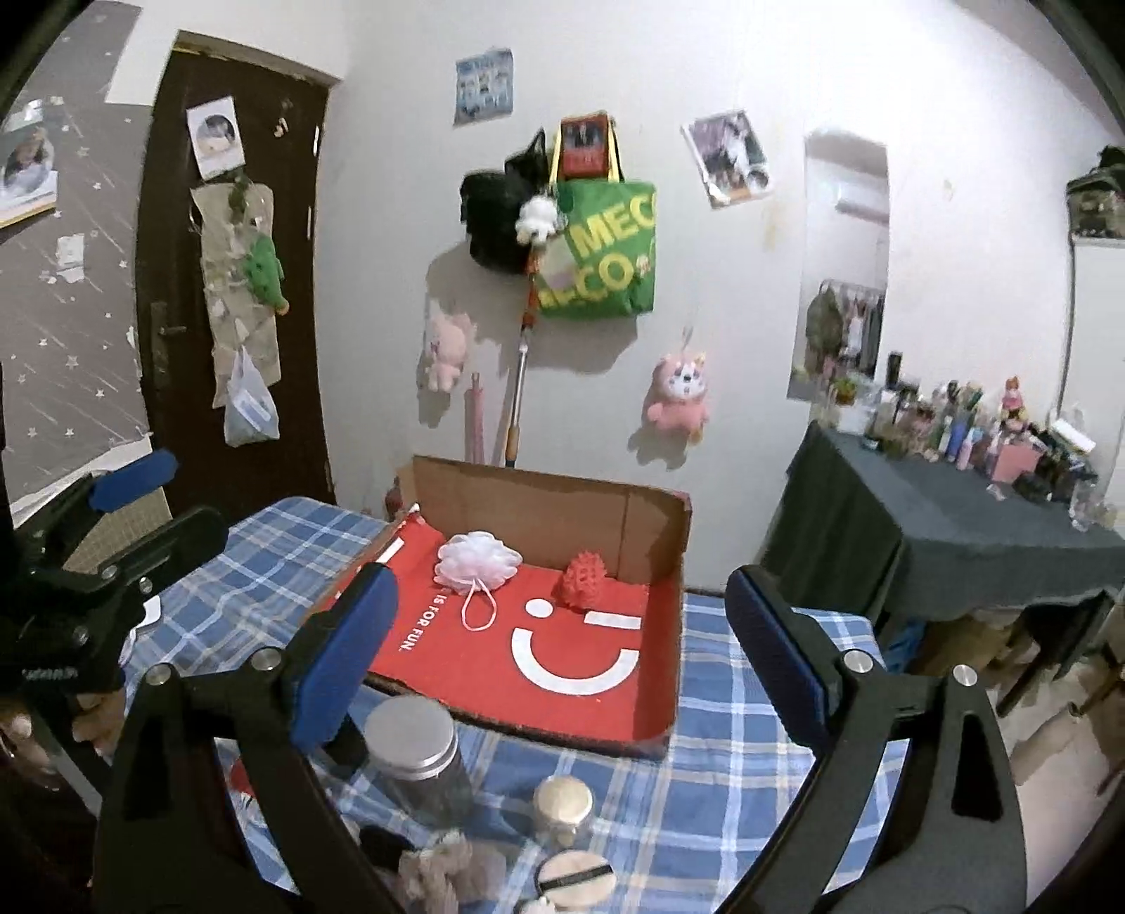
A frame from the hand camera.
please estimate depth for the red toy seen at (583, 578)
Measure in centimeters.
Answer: 47.0
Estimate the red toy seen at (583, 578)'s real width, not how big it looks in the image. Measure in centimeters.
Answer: 4.8
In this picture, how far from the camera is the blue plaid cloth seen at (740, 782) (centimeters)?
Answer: 26.9
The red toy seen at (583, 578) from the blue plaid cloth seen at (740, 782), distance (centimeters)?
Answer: 27.9
